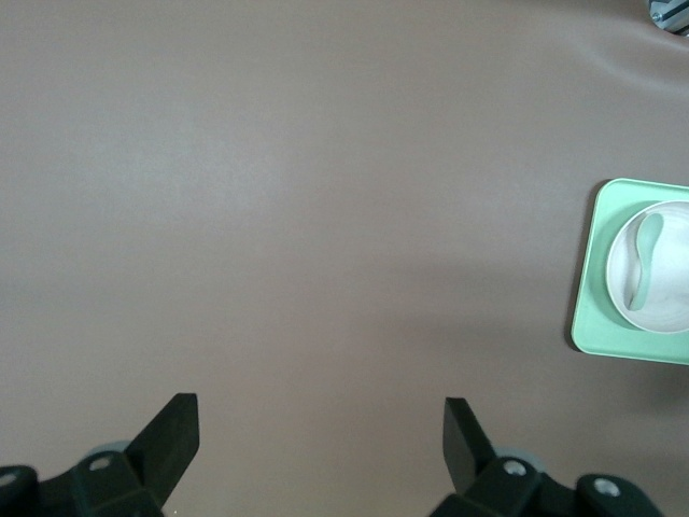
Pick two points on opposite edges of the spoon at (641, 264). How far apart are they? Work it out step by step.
True size ≈ 14.5 cm
Edge pixels: (631, 310), (653, 214)
Size in pixels = √((653 − 631)² + (310 − 214)²) = 98 px
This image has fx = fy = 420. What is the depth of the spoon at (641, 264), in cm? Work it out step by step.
Depth = focal length × true size / size in pixels = 420 × 14.5 / 98 = 62.1 cm
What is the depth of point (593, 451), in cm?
65.9
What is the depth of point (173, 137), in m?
0.585
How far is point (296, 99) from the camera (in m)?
0.586
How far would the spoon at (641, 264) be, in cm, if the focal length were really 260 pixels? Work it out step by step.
Depth = focal length × true size / size in pixels = 260 × 14.5 / 98 = 38.5 cm
